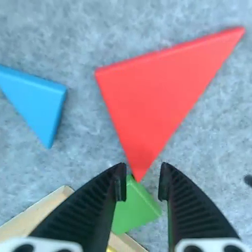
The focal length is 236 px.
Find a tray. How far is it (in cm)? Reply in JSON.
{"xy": [32, 217], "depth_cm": 14.4}
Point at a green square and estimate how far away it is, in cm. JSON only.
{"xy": [134, 205], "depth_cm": 14.4}
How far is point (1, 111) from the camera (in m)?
0.120
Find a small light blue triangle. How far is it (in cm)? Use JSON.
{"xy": [32, 100], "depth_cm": 10.8}
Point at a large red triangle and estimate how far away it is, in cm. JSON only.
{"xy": [160, 89], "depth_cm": 11.0}
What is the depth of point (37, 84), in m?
0.106
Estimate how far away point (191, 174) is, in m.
0.145
